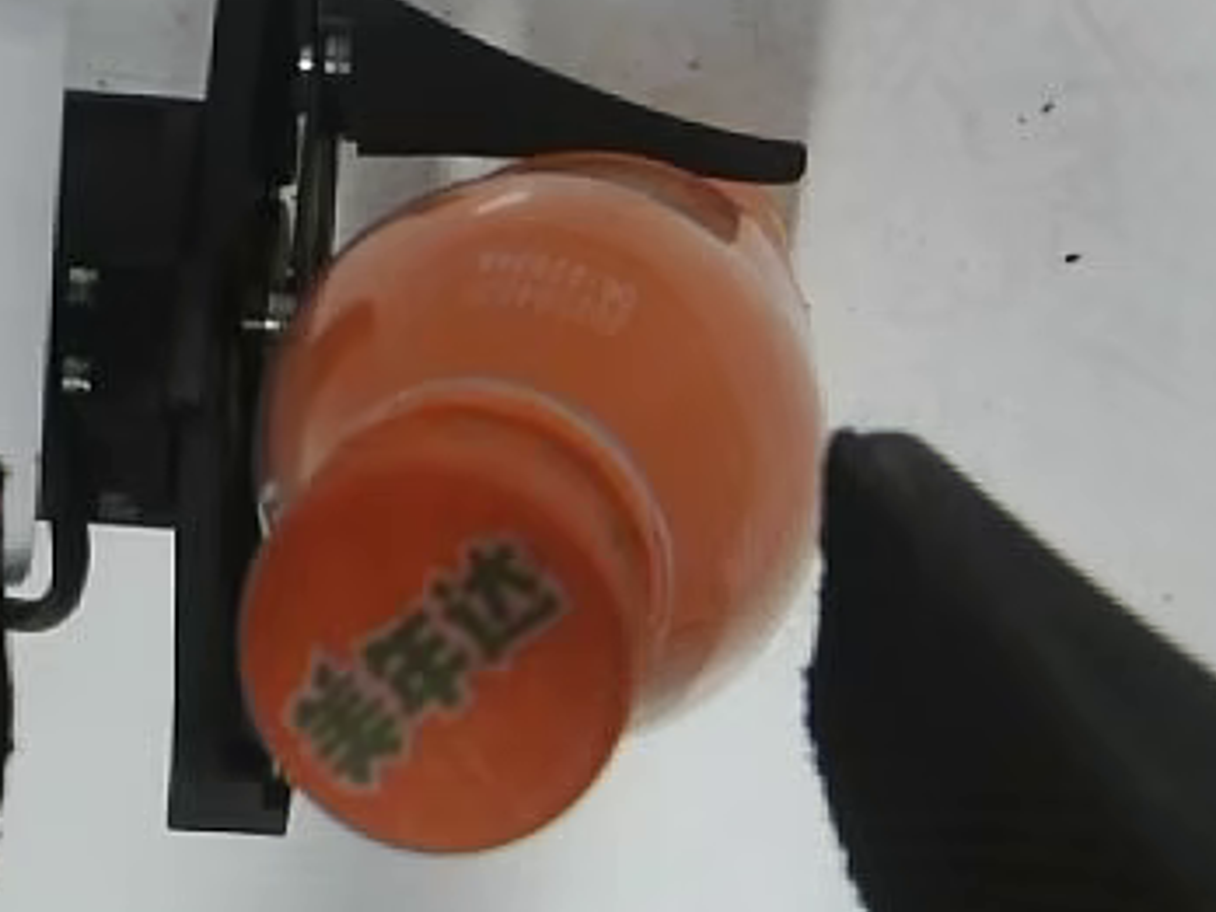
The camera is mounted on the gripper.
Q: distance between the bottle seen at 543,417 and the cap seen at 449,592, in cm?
1.9 cm

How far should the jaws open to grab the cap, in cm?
2.9 cm

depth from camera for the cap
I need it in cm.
12.3 cm

